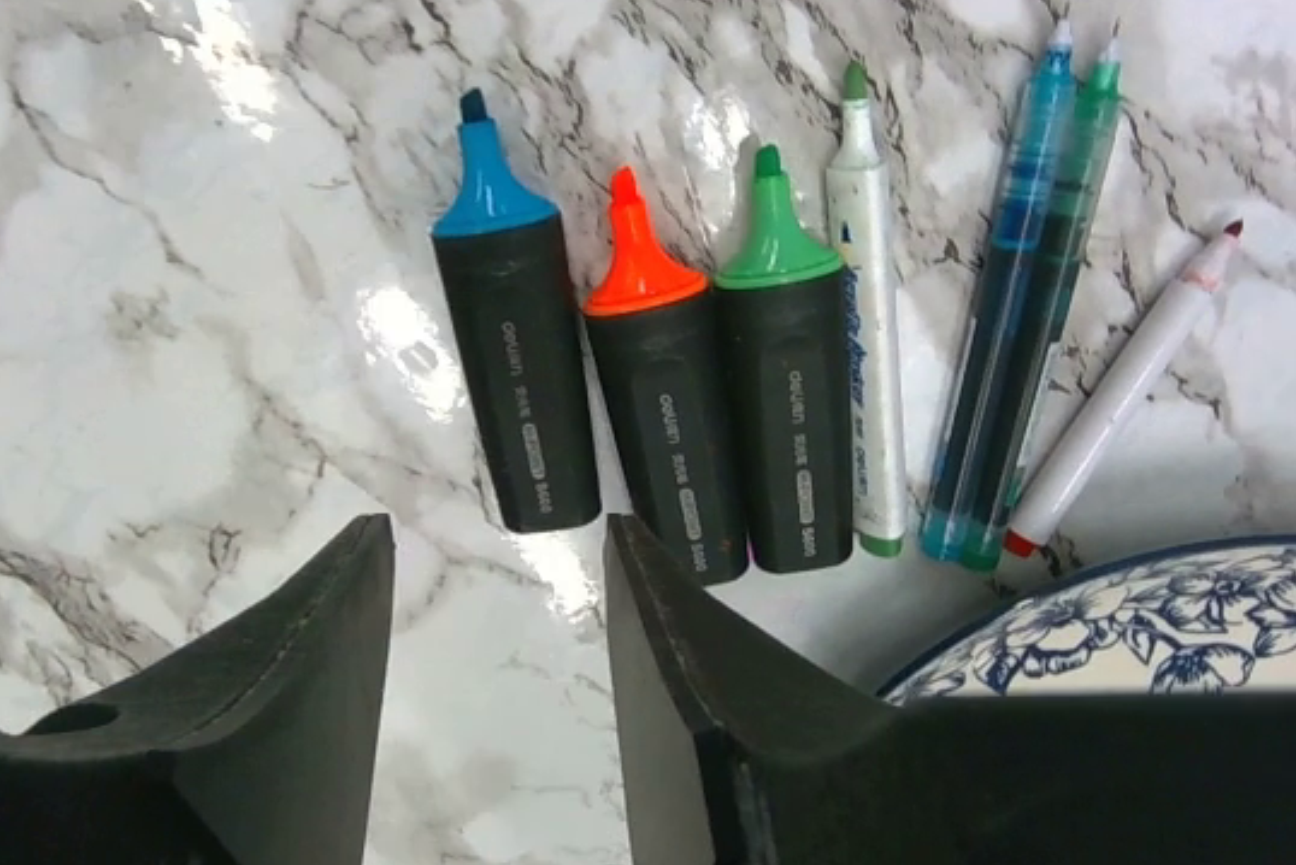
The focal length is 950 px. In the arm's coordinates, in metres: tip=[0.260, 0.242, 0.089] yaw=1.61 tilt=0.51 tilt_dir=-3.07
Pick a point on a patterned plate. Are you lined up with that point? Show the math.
Patterned plate: pixel (1200, 618)
Where the gripper would land: (512, 401)
Offset right in the image ≈ 0.166 m
Offset up in the image ≈ -0.059 m
Image right, in the arm's axes = (cos(yaw), sin(yaw)) = (cos(1.61), sin(1.61)) = (-0.039, 0.999)
Image up, in the arm's axes = (-sin(yaw), cos(yaw)) = (-0.999, -0.039)
Move = offset right · image right + offset up · image up = 0.166 · (-0.039, 0.999) + (-0.059) · (-0.999, -0.039) = (0.052, 0.168) m
New position = tip + move = (0.260, 0.242) + (0.052, 0.168) = (0.312, 0.410) m
Distance to move = √(0.052² + 0.168²) = 0.176 m
Lined up (within 0.02 m)? 0.176 ≥ 0.02, so no
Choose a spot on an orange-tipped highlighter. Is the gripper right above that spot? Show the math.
Orange-tipped highlighter: pixel (651, 316)
Where the gripper would land: (512, 401)
Offset right in the image ≈ 0.029 m
Offset up in the image ≈ 0.020 m
Image right, in the arm's axes = (cos(yaw), sin(yaw)) = (cos(1.61), sin(1.61)) = (-0.039, 0.999)
Image up, in the arm's axes = (-sin(yaw), cos(yaw)) = (-0.999, -0.039)
Move = offset right · image right + offset up · image up = 0.029 · (-0.039, 0.999) + 0.020 · (-0.999, -0.039) = (-0.021, 0.028) m
New position = tip + move = (0.260, 0.242) + (-0.021, 0.028) = (0.239, 0.270) m
Distance to move = √((-0.021)² + 0.028²) = 0.035 m
Lined up (within 0.02 m)? 0.035 ≥ 0.02, so no
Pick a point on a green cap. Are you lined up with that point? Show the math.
Green cap: pixel (779, 256)
Where the gripper would land: (512, 401)
Offset right in the image ≈ 0.054 m
Offset up in the image ≈ 0.032 m
Image right, in the arm's axes = (cos(yaw), sin(yaw)) = (cos(1.61), sin(1.61)) = (-0.039, 0.999)
Image up, in the arm's axes = (-sin(yaw), cos(yaw)) = (-0.999, -0.039)
Move = offset right · image right + offset up · image up = 0.054 · (-0.039, 0.999) + 0.032 · (-0.999, -0.039) = (-0.034, 0.053) m
New position = tip + move = (0.260, 0.242) + (-0.034, 0.053) = (0.226, 0.295) m
Distance to move = √((-0.034)² + 0.053²) = 0.063 m
Lined up (within 0.02 m)? 0.063 ≥ 0.02, so no
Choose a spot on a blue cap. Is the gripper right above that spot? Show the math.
Blue cap: pixel (490, 203)
Where the gripper would land: (512, 401)
Offset right in the image ≈ -0.004 m
Offset up in the image ≈ 0.043 m
Image right, in the arm's axes = (cos(yaw), sin(yaw)) = (cos(1.61), sin(1.61)) = (-0.039, 0.999)
Image up, in the arm's axes = (-sin(yaw), cos(yaw)) = (-0.999, -0.039)
Move = offset right · image right + offset up · image up = -0.004 · (-0.039, 0.999) + 0.043 · (-0.999, -0.039) = (-0.043, -0.006) m
New position = tip + move = (0.260, 0.242) + (-0.043, -0.006) = (0.217, 0.236) m
Distance to move = √((-0.043)² + (-0.006)²) = 0.043 m
Lined up (within 0.02 m)? 0.043 ≥ 0.02, so no
